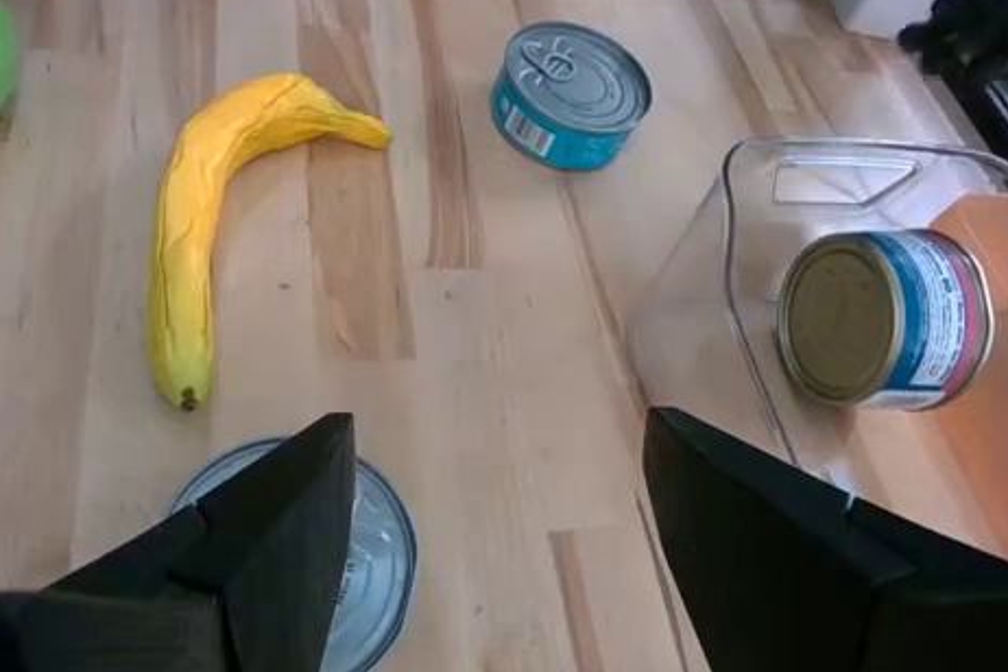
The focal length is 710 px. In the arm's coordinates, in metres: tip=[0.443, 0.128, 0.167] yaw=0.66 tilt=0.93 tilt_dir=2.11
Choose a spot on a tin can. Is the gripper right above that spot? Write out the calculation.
Tin can: at (374, 577)
Going straight down, the gripper lands at: (404, 621)
Offset right in the picture: about -0.010 m
Offset up in the picture: about 0.013 m
Picture right, in the arm's axes = (cos(yaw), sin(yaw)) = (cos(0.66), sin(0.66)) = (0.790, 0.613)
Picture up, in the arm's axes = (-sin(yaw), cos(yaw)) = (-0.613, 0.790)
Move = offset right * picture right + offset up * picture up = -0.010 * (0.790, 0.613) + 0.013 * (-0.613, 0.790) = (-0.016, 0.004) m
New position = tip + move = (0.443, 0.128) + (-0.016, 0.004) = (0.427, 0.132) m
Length of the move = sqrt((-0.016)^2 + 0.004^2) = 0.016 m
Lined up (within 0.02 m)? 0.016 < 0.02, so yes
